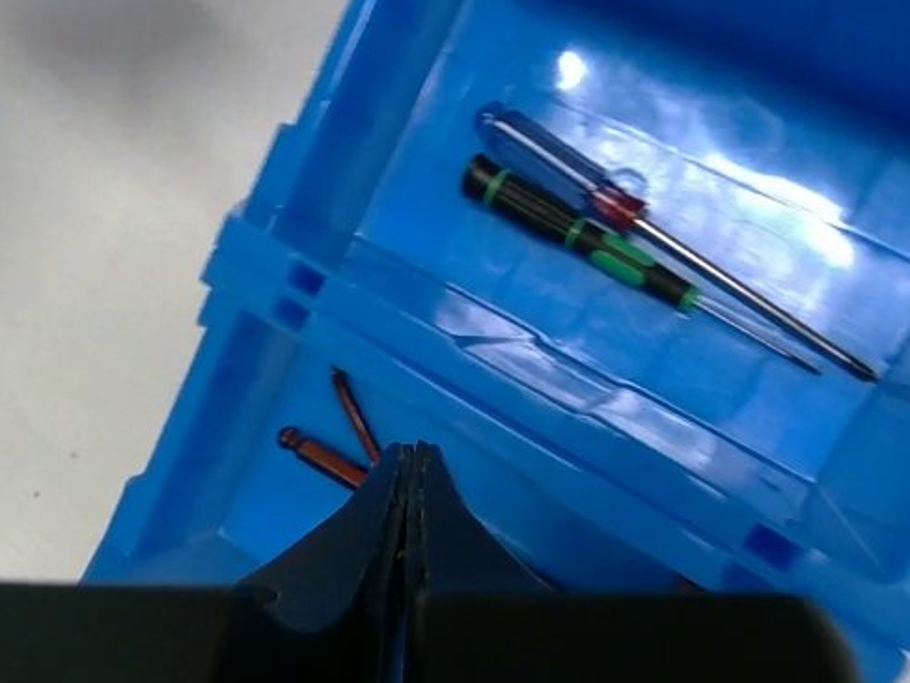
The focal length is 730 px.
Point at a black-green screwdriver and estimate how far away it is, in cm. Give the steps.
Location: (517, 200)
Endpoints: (466, 169), (816, 372)
Apparent size = √((816 - 466)² + (372 - 169)²) = 405 px
Real size ≈ 14.8 cm
Distance from the camera = focal length × real size / apparent size = 730 × 14.8 / 405 = 26.7 cm
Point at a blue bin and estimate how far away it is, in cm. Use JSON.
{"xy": [815, 94], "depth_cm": 25.2}
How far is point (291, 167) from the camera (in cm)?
26.4
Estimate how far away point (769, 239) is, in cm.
26.1
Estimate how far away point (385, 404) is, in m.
0.31
